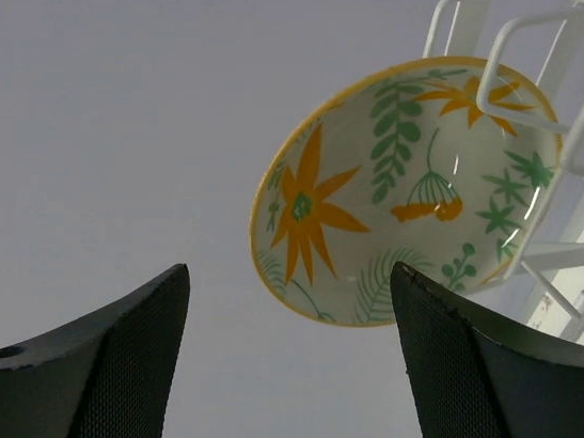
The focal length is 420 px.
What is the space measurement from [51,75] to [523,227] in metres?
0.30

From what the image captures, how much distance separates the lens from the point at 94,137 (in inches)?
12.02

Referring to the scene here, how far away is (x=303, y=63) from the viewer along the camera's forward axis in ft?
0.97

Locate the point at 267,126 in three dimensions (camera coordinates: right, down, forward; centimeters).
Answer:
(-1.8, -6.9, 31.6)

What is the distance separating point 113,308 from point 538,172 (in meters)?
0.16

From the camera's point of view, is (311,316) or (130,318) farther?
(311,316)

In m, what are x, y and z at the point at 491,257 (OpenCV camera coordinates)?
(0.092, 0.018, 0.193)

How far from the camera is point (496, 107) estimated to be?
0.14m

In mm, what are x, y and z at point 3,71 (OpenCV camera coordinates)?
(-193, -99, 278)

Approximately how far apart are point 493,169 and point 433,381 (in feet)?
0.37

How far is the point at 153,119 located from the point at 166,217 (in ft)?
0.27

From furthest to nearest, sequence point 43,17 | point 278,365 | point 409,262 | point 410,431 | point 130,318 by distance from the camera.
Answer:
point 410,431
point 278,365
point 43,17
point 409,262
point 130,318

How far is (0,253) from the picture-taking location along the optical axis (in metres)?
0.34

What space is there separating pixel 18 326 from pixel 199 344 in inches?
6.67

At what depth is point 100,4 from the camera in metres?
0.27

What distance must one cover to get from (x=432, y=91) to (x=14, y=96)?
0.28 metres

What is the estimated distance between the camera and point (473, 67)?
0.426 feet

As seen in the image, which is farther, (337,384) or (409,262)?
(337,384)

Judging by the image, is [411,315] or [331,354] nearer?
[411,315]

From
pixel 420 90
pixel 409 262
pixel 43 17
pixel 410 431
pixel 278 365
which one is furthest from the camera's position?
pixel 410 431

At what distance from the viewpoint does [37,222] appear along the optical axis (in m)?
0.33

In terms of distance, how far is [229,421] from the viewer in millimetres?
550

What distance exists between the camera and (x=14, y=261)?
1.141 feet
